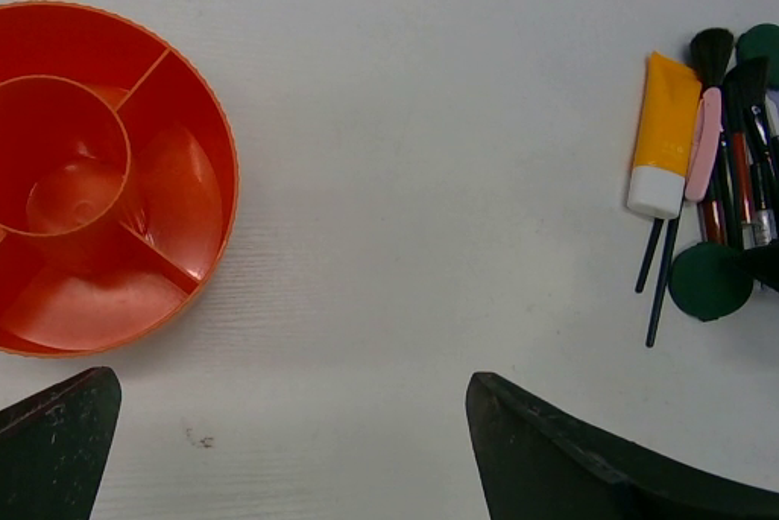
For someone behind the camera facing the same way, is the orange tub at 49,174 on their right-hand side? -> no
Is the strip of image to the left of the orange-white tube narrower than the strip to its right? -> no
